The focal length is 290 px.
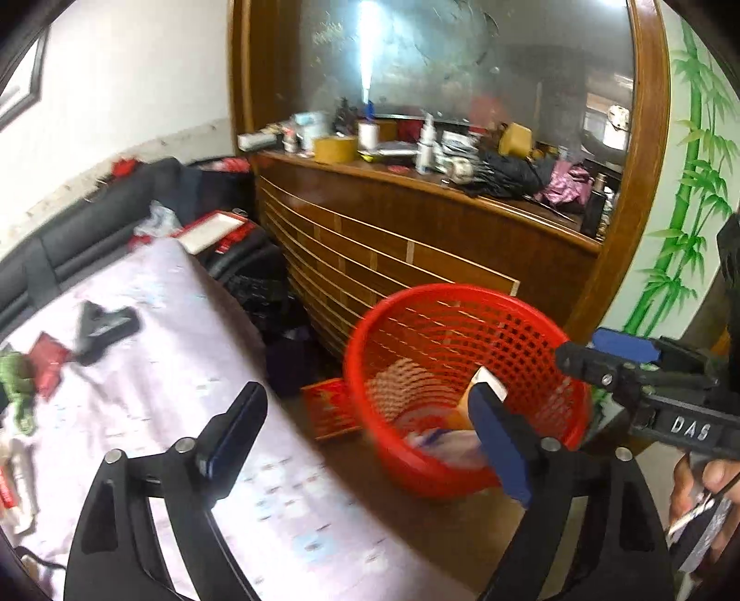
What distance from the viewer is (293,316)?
932mm

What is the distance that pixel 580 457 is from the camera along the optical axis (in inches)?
2.37

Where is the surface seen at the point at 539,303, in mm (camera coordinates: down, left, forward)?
(-6, -276, 399)

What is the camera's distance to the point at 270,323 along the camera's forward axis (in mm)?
872

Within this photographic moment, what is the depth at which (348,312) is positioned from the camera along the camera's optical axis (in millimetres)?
777

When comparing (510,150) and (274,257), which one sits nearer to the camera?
(510,150)

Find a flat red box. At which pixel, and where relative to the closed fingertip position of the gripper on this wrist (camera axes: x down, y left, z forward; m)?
(329, 407), offset (0.095, 0.051, 0.221)

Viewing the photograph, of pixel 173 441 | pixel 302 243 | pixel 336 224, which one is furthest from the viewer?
pixel 302 243

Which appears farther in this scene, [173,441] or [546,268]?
[546,268]

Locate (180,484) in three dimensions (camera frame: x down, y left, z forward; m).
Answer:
(0.046, 0.049, 0.051)

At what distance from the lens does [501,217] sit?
370mm

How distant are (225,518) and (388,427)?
0.135 meters

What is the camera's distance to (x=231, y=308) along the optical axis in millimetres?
670

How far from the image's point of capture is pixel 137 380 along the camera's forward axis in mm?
220

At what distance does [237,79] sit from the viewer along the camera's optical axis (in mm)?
883

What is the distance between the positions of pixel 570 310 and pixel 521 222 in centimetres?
16.1

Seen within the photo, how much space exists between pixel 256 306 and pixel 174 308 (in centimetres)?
56.0

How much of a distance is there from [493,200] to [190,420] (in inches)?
17.72
